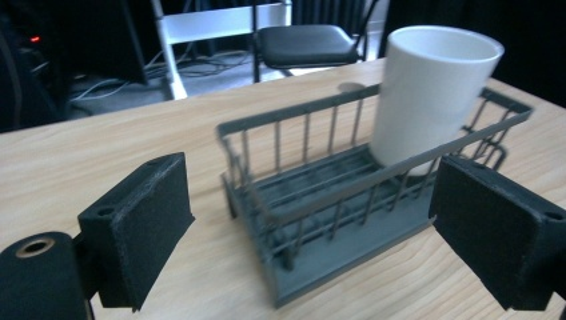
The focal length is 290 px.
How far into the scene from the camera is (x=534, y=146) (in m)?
0.357

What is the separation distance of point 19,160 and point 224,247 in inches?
10.92

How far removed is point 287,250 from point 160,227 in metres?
0.130

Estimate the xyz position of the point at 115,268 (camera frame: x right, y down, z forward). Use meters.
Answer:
(-0.037, 0.024, 0.064)

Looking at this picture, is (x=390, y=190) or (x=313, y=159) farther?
(x=313, y=159)

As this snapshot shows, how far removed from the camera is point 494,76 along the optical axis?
1214 mm

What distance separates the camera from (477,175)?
0.260 ft

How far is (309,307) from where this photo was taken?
20.9 cm

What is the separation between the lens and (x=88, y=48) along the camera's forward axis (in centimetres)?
154.3

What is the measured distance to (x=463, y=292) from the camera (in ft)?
0.714

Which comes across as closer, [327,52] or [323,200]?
[323,200]

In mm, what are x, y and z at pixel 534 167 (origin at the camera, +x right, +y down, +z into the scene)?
(287, 8, 327)

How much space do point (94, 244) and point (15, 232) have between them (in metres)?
0.281

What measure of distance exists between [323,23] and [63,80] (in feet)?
5.634

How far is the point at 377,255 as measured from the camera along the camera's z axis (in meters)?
0.238

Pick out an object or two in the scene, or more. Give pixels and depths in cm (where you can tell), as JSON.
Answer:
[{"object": "dark wire basket", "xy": [321, 220]}, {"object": "white cup", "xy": [427, 94], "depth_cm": 19.3}]

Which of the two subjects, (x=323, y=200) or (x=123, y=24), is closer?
(x=323, y=200)

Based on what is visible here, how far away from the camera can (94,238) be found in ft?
0.203
